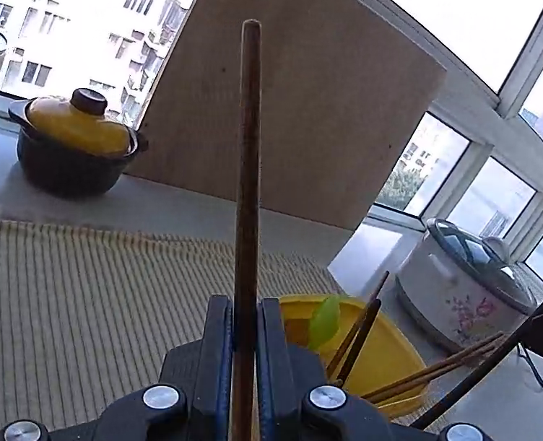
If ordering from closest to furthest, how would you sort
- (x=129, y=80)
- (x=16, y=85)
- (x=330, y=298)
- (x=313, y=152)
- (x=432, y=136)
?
(x=330, y=298) → (x=16, y=85) → (x=129, y=80) → (x=313, y=152) → (x=432, y=136)

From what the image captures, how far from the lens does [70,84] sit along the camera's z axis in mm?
645

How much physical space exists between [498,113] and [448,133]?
0.191 m

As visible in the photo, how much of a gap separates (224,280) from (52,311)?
243 mm

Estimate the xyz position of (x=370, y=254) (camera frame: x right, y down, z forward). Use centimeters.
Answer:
(21.1, 7.3, 93.7)

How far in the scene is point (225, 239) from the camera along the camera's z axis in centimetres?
66.6

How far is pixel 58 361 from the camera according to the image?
0.327 meters

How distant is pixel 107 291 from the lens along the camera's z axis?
430mm

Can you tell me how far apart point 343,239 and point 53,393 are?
0.705 meters

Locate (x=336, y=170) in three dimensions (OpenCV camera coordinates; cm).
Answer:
(12.8, -9.8, 87.1)

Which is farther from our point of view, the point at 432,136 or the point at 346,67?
the point at 432,136

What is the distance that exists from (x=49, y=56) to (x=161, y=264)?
385 millimetres

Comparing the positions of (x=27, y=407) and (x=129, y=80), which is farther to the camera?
(x=129, y=80)

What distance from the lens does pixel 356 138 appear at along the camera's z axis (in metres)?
0.848

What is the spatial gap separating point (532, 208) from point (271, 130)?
148.6 cm

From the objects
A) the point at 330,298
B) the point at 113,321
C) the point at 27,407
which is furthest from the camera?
the point at 113,321

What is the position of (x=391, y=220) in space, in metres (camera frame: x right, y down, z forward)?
(0.331, 0.002, 1.198)

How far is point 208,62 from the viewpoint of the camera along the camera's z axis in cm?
62.6

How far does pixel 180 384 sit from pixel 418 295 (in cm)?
70.7

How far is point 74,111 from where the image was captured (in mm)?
505

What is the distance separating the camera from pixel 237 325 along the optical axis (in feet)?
0.372

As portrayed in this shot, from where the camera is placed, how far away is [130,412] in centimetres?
7.3

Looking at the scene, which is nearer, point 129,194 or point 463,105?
point 129,194
